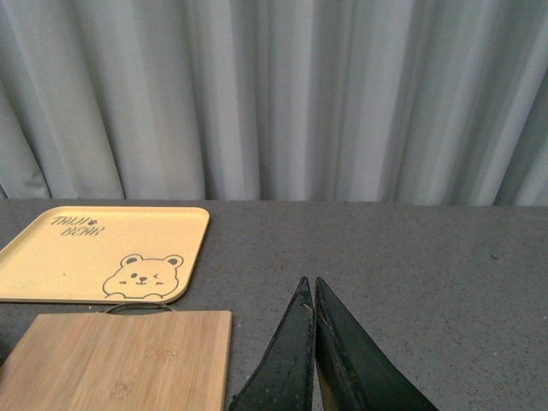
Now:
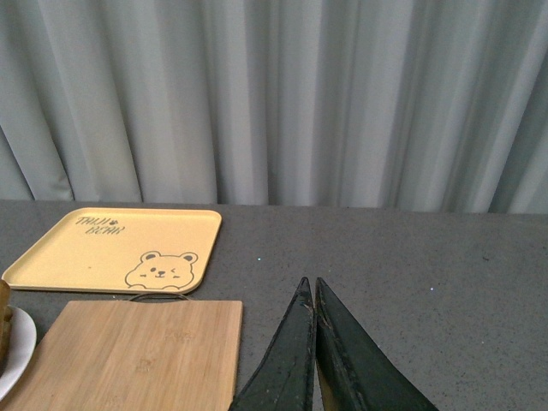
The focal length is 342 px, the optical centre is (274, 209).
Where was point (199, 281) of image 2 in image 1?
[184, 287]
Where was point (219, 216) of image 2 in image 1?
[207, 213]
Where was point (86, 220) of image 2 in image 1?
[63, 220]
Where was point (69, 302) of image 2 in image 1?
[39, 316]
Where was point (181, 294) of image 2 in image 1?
[164, 304]
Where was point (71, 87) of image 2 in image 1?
[38, 74]
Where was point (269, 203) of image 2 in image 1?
[261, 198]
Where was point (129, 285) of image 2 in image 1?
[107, 294]
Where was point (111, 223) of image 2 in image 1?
[90, 223]
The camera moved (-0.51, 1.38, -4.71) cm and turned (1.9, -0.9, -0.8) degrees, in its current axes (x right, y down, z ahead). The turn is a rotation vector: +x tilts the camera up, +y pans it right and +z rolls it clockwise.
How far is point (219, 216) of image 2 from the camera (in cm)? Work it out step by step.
Same point in image 1: (207, 213)
Lens distortion: small
Corrected for the turn = (207, 213) rotated by (-1.9, 0.9, 0.8) degrees = (212, 223)
Parallax in x = 212 - 219 = -7 px, too small to triangulate
Depth by eye ~ 66.2 cm
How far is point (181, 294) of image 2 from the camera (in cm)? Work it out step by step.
Same point in image 1: (164, 304)
Lens distortion: small
Corrected for the turn = (164, 304) rotated by (-1.9, 0.9, 0.8) degrees = (167, 314)
Parallax in y = 314 - 294 = 20 px
Pixels from centre = 314 - 209 = 105 px
Depth = (focal length * move down - pixels from centre * move ahead) / parallax = (342 * 1.38 - 105 * (-4.71)) / 20 = (471.96 - (-494.55)) / 20 = 966.51 / 20 = 48.3 cm
